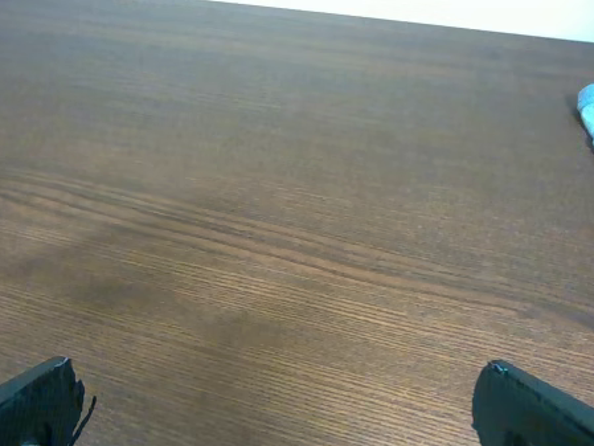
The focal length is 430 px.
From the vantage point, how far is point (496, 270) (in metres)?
0.28

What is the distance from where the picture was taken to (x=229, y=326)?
0.812ft

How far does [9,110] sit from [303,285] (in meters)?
0.34

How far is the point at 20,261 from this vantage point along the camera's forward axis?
10.73 inches

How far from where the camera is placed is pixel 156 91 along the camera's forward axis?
1.380 ft

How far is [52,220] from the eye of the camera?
0.30 m

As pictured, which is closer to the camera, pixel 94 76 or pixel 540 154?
pixel 540 154

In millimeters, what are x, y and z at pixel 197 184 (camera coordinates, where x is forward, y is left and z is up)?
(330, 77, 30)

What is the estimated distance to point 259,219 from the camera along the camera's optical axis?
306mm

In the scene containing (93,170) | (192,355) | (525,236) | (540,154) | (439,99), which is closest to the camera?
(192,355)

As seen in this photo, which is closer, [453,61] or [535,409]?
[535,409]

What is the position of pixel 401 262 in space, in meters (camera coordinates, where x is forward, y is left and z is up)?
(0.285, -0.068, -0.026)

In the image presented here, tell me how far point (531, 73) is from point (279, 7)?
12.72 inches

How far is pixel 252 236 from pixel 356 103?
19.4 cm

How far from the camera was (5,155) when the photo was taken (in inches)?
13.60

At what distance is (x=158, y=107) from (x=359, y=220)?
0.742 feet

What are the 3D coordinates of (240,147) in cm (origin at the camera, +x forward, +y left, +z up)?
(36.4, 4.9, 6.4)

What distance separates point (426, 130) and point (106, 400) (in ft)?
1.07

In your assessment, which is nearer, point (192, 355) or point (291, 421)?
point (291, 421)

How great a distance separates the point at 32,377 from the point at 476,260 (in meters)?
0.27

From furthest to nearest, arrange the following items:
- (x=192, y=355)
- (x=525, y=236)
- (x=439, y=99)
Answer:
1. (x=439, y=99)
2. (x=525, y=236)
3. (x=192, y=355)

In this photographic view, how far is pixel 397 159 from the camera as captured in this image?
360 mm

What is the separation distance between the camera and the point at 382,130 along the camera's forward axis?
388mm
